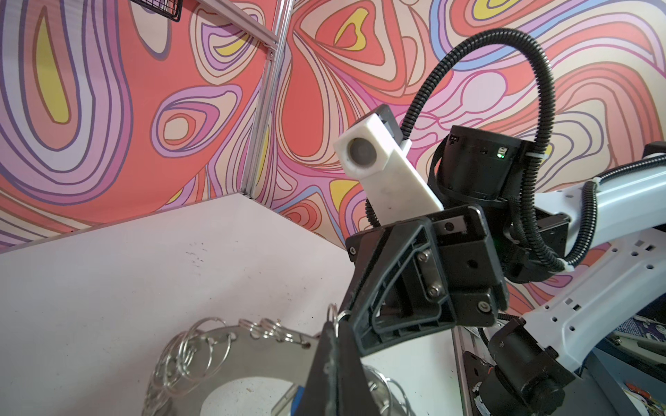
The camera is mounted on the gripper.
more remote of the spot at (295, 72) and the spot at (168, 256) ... the spot at (295, 72)
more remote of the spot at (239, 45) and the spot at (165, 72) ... the spot at (239, 45)
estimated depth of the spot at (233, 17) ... 22 inches
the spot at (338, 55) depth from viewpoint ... 26 inches
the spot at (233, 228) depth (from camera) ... 23 inches
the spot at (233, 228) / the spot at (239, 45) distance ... 18 inches
